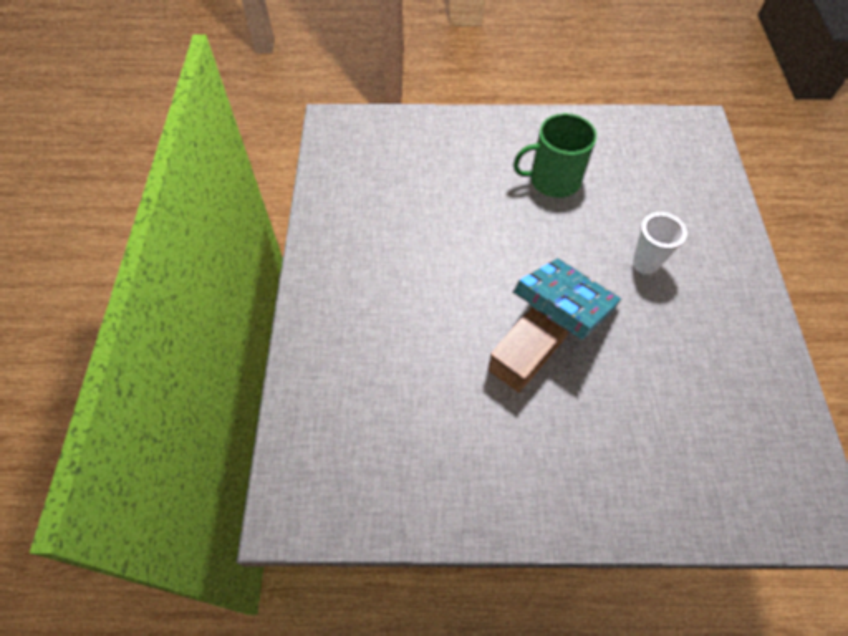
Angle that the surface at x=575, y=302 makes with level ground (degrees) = 32°
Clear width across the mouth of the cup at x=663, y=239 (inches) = 2.0 in
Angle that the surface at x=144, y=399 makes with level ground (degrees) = 90°
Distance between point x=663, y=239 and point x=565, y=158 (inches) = 7.0 in
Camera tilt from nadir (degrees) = 30°
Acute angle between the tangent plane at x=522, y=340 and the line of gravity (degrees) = 90°
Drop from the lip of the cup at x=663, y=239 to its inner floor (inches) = 2.9 in
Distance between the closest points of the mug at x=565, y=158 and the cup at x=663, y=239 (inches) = 5.1 in
